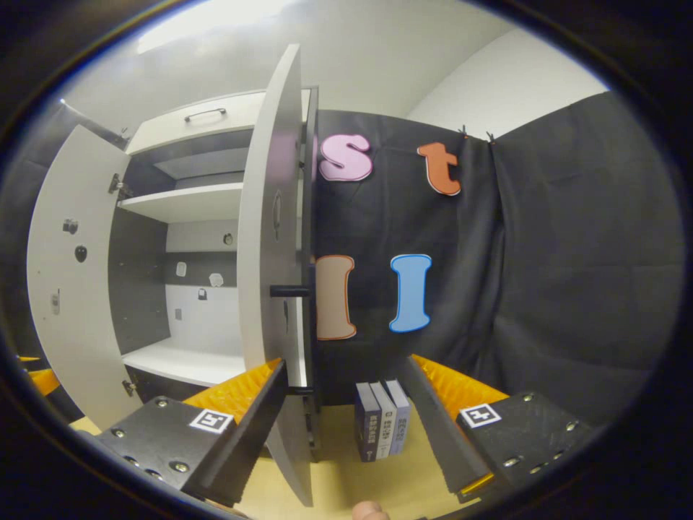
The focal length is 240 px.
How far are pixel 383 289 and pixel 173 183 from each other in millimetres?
932

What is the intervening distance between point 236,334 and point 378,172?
0.84m

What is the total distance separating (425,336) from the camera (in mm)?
818

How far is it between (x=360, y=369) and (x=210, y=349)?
0.56 metres

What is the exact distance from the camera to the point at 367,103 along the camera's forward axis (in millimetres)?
1943

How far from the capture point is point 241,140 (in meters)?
0.48

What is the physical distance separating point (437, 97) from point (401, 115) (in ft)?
2.25

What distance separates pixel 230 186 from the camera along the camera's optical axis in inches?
17.29

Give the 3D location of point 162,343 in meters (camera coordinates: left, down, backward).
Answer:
(0.631, 0.321, -0.565)

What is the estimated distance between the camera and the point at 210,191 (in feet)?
1.43

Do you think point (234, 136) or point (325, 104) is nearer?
point (234, 136)

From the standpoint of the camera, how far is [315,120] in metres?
0.45

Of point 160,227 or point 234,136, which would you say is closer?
point 234,136

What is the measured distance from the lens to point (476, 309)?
79.7 cm

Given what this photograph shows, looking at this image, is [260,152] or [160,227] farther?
[160,227]

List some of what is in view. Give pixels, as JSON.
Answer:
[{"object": "handle", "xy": [289, 291]}]

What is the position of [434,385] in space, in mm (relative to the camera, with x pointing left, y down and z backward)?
(-49, 78, -104)

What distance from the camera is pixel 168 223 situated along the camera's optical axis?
0.70m
